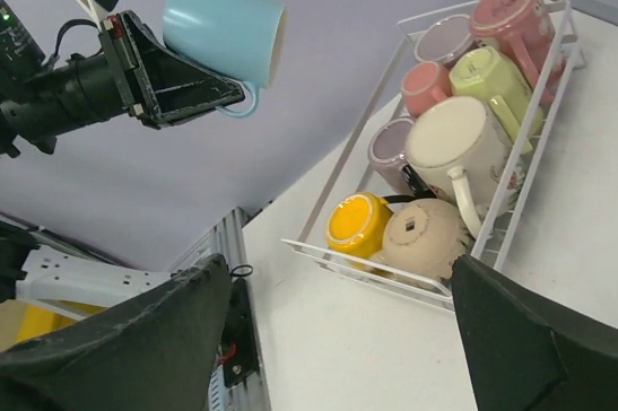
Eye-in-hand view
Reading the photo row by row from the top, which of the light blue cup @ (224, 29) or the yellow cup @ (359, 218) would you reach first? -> the light blue cup
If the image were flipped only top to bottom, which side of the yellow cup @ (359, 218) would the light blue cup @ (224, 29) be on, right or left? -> left
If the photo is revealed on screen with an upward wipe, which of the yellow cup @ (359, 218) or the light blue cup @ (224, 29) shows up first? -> the yellow cup
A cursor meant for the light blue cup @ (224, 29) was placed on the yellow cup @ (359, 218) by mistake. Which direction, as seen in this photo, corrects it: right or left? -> left
